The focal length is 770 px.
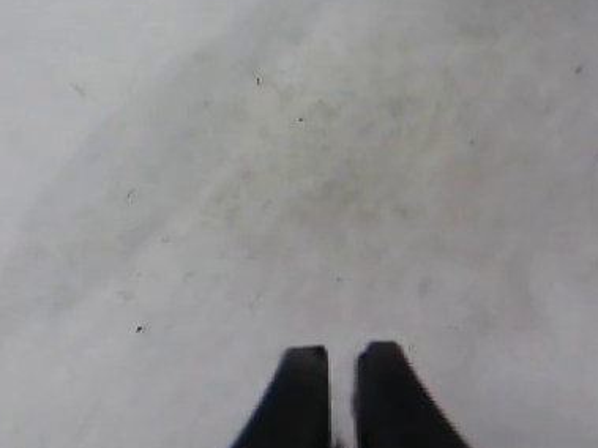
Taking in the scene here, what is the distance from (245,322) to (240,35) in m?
0.190

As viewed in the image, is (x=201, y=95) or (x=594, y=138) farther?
(x=201, y=95)

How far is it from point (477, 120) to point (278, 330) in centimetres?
13.6

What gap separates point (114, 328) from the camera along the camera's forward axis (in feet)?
1.396

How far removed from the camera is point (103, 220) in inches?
18.45

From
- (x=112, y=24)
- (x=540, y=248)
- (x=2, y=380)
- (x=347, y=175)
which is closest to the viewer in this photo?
(x=540, y=248)

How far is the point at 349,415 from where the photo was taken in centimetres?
33.1

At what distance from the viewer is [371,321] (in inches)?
13.55

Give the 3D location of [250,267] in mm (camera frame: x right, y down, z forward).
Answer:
(-25, 22, 394)

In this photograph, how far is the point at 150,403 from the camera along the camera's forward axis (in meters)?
0.390

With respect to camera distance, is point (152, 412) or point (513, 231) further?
point (152, 412)

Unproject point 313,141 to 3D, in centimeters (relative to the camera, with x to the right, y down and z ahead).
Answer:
(0.8, -4.4, 40.7)

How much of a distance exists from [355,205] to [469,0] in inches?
4.86

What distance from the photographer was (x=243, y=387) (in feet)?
1.197

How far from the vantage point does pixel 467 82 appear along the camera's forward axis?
14.57 inches

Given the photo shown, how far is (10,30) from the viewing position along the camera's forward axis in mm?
624

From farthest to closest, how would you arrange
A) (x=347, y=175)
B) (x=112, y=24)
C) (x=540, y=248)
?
1. (x=112, y=24)
2. (x=347, y=175)
3. (x=540, y=248)

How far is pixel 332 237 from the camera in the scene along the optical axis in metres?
0.375

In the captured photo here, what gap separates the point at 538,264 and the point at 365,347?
0.271 ft

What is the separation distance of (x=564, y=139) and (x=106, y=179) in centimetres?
28.0

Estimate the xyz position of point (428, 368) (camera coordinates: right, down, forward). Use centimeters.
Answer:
(5.3, 5.9, 32.1)

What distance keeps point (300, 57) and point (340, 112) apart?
0.054m

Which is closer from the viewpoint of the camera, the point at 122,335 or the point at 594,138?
the point at 594,138
